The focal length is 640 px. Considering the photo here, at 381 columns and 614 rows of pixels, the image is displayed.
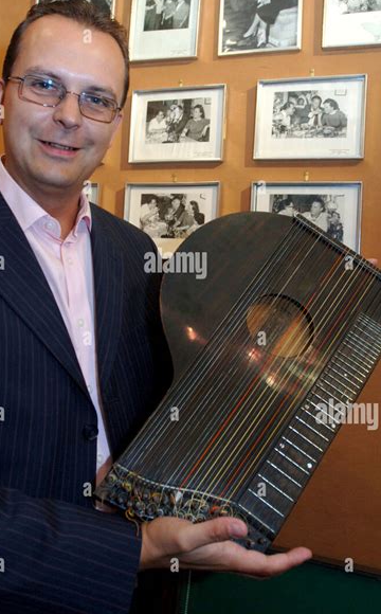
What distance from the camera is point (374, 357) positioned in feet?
3.81

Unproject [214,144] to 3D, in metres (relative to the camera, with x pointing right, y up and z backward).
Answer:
(0.08, 0.57, -2.24)

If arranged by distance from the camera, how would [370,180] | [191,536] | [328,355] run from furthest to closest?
[370,180]
[328,355]
[191,536]

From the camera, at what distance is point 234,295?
3.92ft

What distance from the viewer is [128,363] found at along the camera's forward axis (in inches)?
53.2

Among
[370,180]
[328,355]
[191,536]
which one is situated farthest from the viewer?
[370,180]

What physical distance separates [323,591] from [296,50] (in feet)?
5.54

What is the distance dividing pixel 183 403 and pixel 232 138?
142 cm

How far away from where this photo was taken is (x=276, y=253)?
1.28 metres

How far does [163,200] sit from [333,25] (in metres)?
0.82

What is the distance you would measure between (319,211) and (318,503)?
3.07 ft

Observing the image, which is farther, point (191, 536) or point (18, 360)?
point (18, 360)

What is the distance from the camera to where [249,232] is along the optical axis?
1291 millimetres

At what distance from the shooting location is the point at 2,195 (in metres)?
1.31

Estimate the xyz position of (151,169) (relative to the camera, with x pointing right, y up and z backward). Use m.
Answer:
(-0.14, 0.51, -2.33)

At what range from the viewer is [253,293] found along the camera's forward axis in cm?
120

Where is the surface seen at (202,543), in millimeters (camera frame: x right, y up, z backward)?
(16, -309, -842)

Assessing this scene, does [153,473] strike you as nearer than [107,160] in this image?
Yes

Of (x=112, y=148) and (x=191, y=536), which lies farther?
(x=112, y=148)

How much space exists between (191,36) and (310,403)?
67.5 inches

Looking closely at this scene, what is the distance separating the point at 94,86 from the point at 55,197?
0.81ft

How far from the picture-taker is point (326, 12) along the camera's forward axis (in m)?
2.11

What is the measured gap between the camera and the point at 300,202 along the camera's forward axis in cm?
211
